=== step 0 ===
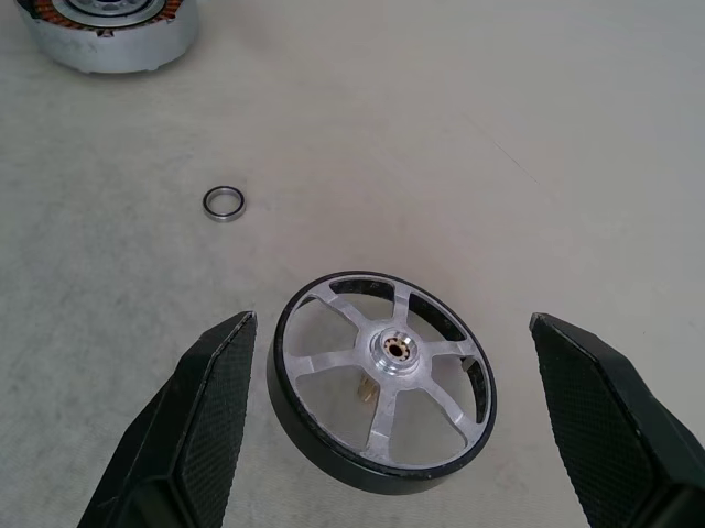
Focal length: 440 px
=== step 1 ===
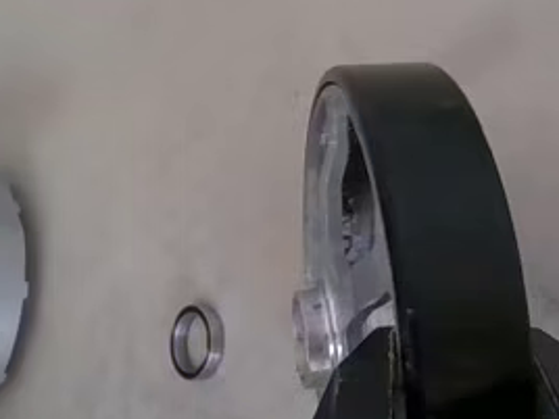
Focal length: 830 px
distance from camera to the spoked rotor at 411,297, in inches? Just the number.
3.1
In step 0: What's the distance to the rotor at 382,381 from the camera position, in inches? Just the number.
4.8
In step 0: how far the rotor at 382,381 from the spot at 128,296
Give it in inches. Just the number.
4.2
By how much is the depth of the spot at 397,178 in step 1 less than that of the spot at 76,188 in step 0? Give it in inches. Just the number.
4.1
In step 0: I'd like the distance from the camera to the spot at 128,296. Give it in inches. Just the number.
6.6
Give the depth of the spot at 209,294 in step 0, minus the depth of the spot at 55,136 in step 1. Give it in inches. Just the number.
-5.1
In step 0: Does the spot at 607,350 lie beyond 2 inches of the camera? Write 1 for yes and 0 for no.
1
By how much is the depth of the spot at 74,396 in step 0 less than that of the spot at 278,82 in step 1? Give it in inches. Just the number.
2.6
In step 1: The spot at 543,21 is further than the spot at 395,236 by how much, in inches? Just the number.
2.8
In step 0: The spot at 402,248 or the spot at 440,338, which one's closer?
spot at 440,338
